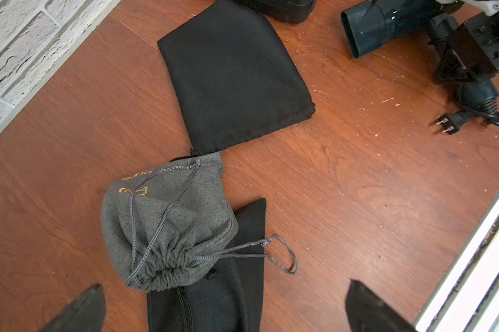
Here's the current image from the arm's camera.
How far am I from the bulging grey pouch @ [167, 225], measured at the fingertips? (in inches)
The fingertips are 6 inches from the bulging grey pouch @ [167, 225].
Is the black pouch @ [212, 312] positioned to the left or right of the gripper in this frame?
From what I can see, left.
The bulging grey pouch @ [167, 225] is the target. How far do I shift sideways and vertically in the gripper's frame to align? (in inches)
To line the gripper up with the bulging grey pouch @ [167, 225] in its own frame, it should move 2 inches left and 3 inches down.
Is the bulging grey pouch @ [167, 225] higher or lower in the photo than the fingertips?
The bulging grey pouch @ [167, 225] is higher in the photo.
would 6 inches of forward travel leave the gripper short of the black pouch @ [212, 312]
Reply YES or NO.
NO.
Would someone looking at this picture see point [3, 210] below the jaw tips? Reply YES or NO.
NO.
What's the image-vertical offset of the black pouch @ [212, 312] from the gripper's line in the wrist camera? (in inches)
Moving 7 inches down aligns it.
